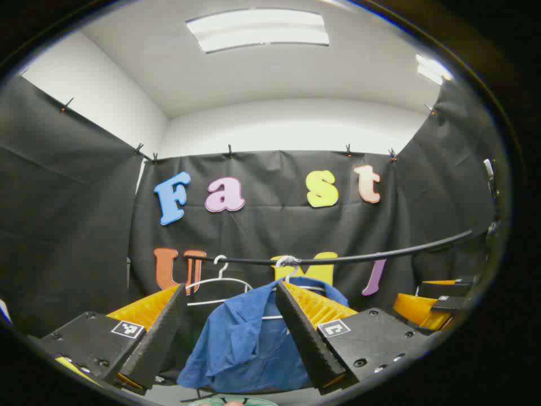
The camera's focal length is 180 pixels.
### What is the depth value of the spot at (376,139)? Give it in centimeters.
175.7 centimeters

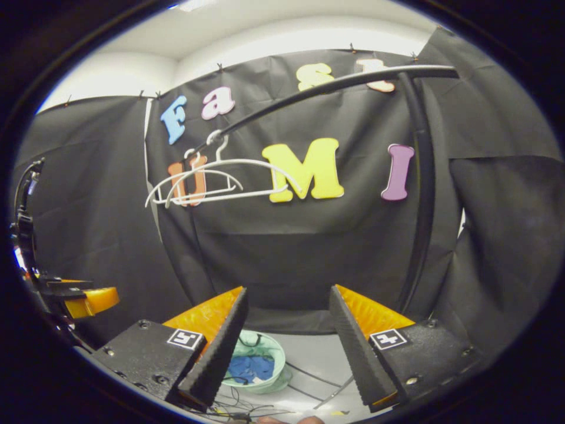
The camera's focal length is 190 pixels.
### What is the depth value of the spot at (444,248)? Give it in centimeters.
71.3 centimeters

